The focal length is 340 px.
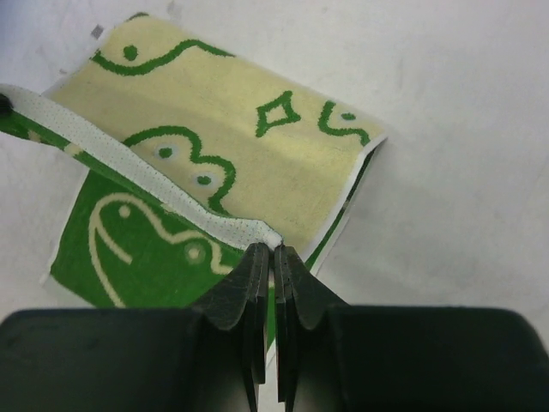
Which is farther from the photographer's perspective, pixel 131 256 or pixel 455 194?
pixel 131 256

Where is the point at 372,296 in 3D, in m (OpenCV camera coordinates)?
(0.084, 0.077, 0.281)

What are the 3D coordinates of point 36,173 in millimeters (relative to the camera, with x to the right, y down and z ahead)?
(-243, -32, 344)

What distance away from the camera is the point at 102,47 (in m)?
0.322

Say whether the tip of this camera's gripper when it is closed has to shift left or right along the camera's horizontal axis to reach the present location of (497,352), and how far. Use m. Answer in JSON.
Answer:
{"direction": "right", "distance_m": 0.023}

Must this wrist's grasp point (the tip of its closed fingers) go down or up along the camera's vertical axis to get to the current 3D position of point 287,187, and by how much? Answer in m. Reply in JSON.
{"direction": "up", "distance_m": 0.032}

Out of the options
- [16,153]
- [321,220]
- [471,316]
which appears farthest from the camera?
[16,153]

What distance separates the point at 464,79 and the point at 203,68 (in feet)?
0.721

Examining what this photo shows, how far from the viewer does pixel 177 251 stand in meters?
0.310

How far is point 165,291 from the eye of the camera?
0.312m

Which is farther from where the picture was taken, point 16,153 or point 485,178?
point 16,153

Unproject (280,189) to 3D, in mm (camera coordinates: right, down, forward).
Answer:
(6, -12, 264)

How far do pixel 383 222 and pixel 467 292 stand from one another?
8.5cm

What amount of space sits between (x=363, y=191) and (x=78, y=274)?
0.936ft

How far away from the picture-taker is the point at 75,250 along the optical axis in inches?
13.16

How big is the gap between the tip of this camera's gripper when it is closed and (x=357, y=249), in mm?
155

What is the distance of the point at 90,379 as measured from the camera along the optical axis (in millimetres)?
29

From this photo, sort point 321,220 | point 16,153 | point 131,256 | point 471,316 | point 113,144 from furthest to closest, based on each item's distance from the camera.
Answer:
1. point 16,153
2. point 131,256
3. point 321,220
4. point 113,144
5. point 471,316

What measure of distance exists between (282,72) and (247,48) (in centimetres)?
4.0

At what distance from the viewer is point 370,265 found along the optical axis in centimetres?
28.2

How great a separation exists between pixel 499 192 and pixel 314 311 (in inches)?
10.05

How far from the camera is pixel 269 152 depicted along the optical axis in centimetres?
27.8

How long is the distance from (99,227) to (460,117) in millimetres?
339

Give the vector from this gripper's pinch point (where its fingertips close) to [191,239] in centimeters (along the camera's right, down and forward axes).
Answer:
(-7.0, 1.3, 15.7)

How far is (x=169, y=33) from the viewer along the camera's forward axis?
312 mm

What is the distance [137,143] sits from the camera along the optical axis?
0.891 feet
